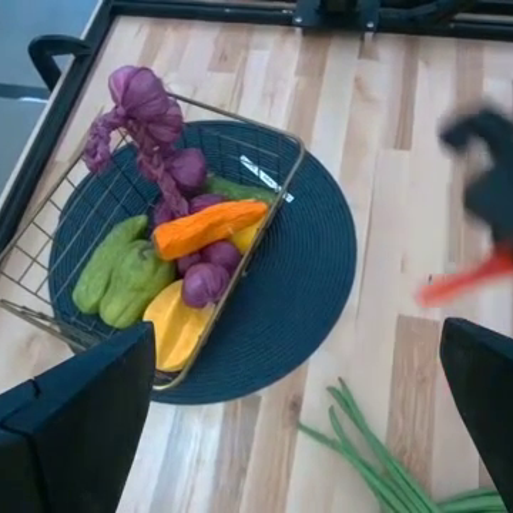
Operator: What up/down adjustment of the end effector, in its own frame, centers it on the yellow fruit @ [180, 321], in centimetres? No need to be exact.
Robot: Down 16 centimetres.
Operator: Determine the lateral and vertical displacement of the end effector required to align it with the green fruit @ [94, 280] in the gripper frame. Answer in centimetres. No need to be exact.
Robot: Left 19 centimetres, then down 14 centimetres.
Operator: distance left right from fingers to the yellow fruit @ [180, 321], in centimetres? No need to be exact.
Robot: Left 9 centimetres.
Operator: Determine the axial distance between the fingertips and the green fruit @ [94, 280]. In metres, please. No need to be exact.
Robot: About 0.38 metres.
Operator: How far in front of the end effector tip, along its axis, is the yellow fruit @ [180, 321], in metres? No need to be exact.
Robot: About 0.32 metres.
